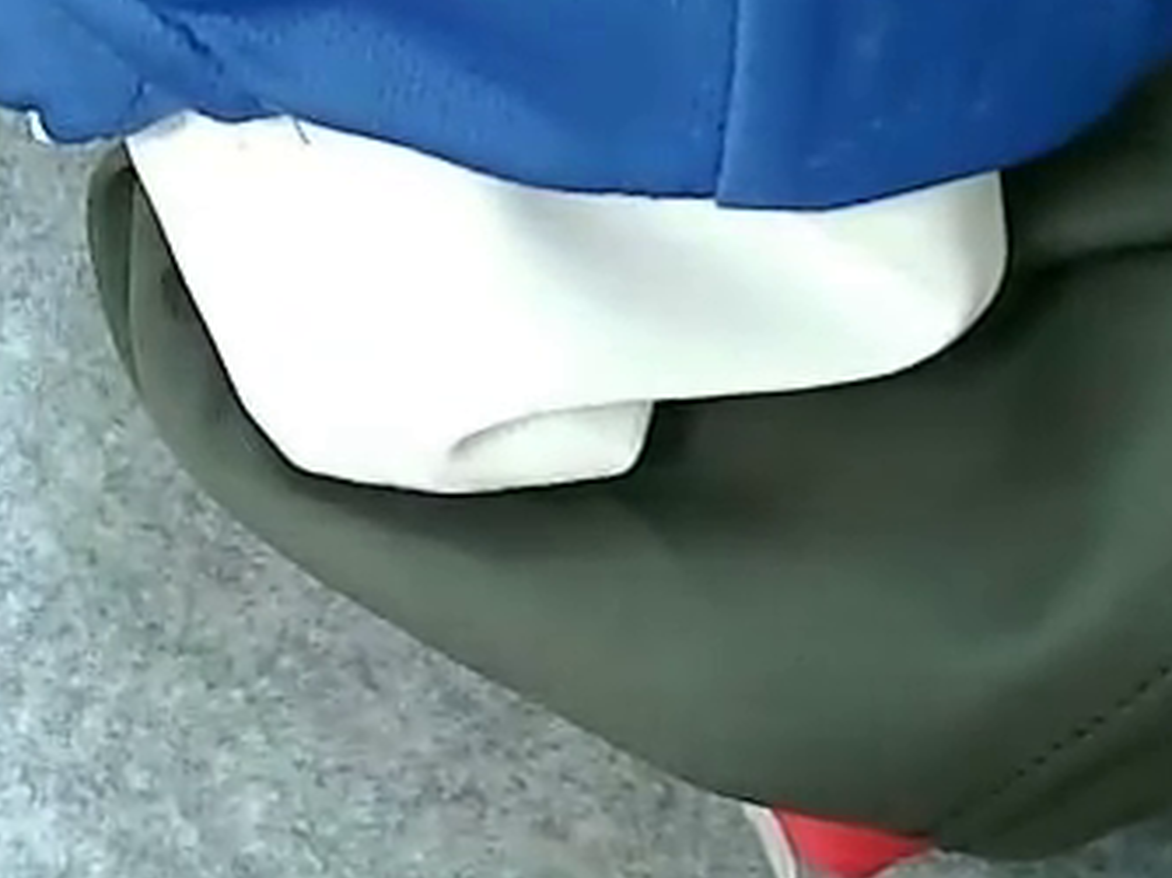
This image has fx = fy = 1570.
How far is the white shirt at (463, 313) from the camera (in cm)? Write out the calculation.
Real span ~ 8.4 cm
Edge pixels: (190, 293), (940, 349)
Span in the image = sqrt((940 - 190)**2 + (349 - 293)**2) = 752 px
Depth = focal length * real span / span in the image = 1570 * 8.4 / 752 = 17.5 cm
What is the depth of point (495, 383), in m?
0.172
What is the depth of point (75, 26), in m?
0.163
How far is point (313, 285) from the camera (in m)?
0.175
